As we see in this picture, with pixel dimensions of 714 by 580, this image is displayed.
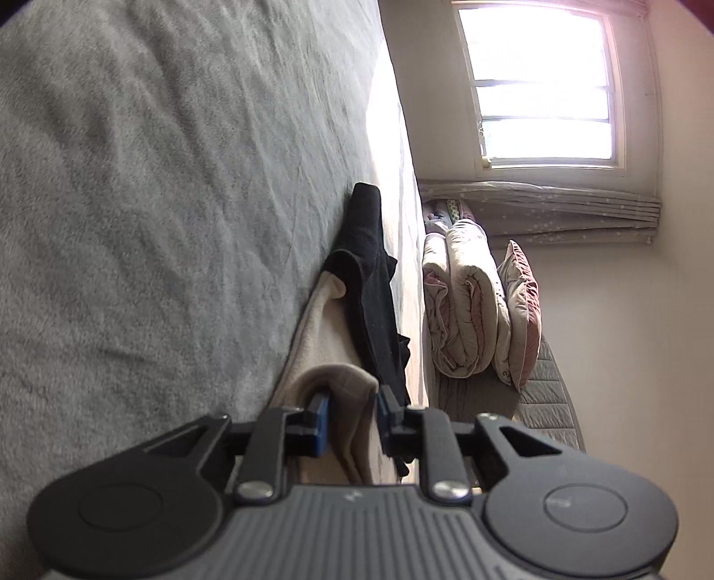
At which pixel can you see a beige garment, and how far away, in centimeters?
(321, 321), 20.3 centimeters

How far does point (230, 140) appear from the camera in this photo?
12.2cm

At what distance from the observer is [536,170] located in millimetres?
2152

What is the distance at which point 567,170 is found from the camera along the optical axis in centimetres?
207.6

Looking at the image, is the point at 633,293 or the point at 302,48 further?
the point at 633,293

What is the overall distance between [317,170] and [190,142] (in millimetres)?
141

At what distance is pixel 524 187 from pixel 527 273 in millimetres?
1120

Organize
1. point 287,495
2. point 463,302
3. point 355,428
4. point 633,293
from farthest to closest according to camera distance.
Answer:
point 633,293, point 463,302, point 355,428, point 287,495

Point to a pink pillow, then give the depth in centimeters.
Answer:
(522, 312), 117.4 centimeters

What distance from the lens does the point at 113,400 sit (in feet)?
0.22

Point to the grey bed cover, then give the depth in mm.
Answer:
[156, 201], 86 mm

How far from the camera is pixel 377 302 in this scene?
0.35 meters

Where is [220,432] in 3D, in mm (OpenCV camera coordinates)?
(-36, 32, 81)

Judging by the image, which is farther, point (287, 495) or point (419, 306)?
point (419, 306)

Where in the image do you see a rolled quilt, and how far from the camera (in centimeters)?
(464,304), 116.4 centimeters

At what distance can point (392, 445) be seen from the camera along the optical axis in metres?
0.10

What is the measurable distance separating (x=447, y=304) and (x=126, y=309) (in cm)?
118.2

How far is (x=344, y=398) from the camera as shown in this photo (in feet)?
0.46

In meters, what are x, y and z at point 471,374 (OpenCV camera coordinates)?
(0.492, 0.254, 1.301)

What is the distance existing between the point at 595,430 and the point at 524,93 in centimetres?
239.1

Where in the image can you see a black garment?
(371, 277)

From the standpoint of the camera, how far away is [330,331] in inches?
8.68

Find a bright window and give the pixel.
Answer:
(540,85)
